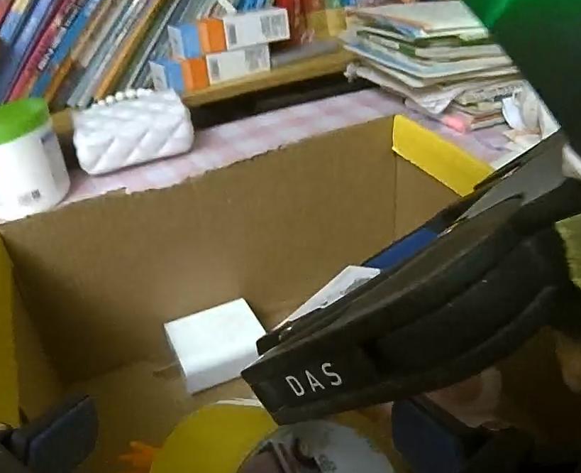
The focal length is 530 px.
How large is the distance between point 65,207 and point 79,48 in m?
0.444

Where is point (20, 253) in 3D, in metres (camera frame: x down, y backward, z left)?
(0.008, -0.245, 0.137)

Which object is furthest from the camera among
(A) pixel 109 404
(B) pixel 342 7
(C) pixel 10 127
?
(B) pixel 342 7

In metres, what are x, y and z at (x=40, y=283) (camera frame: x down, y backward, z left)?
(0.024, -0.256, 0.131)

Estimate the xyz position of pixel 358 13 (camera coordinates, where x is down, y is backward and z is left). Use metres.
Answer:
(-0.290, -0.643, -0.092)

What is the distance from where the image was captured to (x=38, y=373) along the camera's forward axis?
0.237 metres

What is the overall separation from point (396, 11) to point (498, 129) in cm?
19.3

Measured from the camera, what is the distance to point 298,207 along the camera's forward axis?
0.306 meters

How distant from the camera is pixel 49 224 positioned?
246 millimetres

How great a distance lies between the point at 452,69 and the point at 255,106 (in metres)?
0.271

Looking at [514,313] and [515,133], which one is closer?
[514,313]

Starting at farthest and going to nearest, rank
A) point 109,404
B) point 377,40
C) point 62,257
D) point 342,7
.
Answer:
point 342,7 → point 377,40 → point 109,404 → point 62,257

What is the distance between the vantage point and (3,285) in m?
0.220

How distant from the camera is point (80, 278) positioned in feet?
0.870

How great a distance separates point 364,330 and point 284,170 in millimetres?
196

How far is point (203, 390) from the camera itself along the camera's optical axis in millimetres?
294

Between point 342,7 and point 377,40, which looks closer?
point 377,40

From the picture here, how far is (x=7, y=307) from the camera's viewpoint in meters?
0.211

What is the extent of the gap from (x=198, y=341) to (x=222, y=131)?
375 millimetres

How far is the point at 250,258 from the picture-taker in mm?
308

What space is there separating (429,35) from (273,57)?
247 millimetres

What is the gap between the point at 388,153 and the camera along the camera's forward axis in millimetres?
318

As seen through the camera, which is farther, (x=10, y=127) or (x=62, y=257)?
(x=10, y=127)
